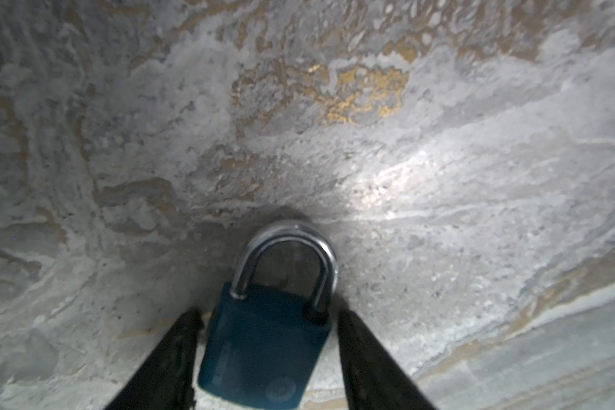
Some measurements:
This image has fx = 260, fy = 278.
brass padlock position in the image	brass padlock not visible
